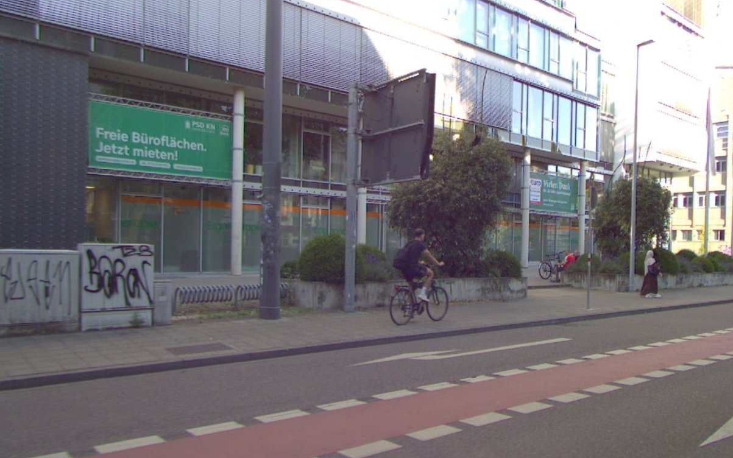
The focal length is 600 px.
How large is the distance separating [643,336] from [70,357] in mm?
9643

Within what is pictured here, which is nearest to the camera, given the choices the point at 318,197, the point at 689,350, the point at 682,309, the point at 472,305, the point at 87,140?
the point at 689,350

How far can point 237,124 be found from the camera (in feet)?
68.7

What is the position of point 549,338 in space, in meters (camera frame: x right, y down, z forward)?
(3.36, 1.93, 10.91)

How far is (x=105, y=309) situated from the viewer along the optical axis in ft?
33.7

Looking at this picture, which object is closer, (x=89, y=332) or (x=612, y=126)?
(x=89, y=332)

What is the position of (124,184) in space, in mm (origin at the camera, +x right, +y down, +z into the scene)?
(-8136, -1440, 20840)

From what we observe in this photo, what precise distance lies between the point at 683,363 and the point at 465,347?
10.6 ft

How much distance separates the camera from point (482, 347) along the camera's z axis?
9.74m

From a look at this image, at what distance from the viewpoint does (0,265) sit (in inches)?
368

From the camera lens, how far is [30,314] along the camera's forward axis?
958cm

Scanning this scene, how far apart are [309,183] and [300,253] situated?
10814 mm

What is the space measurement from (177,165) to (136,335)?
37.1 feet

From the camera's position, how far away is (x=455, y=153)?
15949mm

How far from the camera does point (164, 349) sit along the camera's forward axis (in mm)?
8911

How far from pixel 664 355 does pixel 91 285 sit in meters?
9.11

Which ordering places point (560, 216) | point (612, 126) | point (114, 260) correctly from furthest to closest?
point (612, 126), point (560, 216), point (114, 260)

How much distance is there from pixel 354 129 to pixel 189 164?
889 centimetres

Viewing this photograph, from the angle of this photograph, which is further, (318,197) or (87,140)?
(318,197)

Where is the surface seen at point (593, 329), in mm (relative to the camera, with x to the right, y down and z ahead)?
(4656, 1976, 12135)

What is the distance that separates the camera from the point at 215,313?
11.9 metres

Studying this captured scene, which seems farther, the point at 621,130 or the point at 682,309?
the point at 621,130

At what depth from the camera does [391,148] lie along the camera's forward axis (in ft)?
43.1
